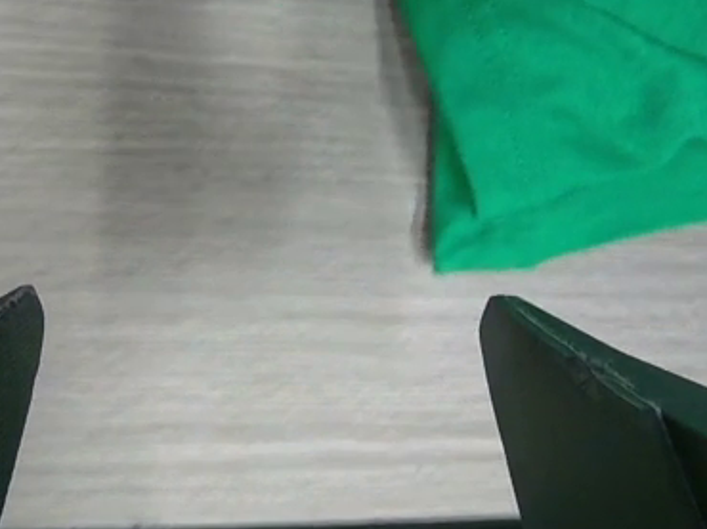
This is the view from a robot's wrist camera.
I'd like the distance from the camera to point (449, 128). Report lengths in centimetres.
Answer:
About 18.8cm.
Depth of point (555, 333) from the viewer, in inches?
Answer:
It's 5.0in away.
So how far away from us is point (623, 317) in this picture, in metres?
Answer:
It's about 0.249m away.
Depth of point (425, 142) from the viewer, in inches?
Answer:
The camera is 8.3in from point (425, 142).
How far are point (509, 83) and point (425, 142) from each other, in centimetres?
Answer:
~3.3cm
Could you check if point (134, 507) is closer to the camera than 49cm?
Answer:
Yes.
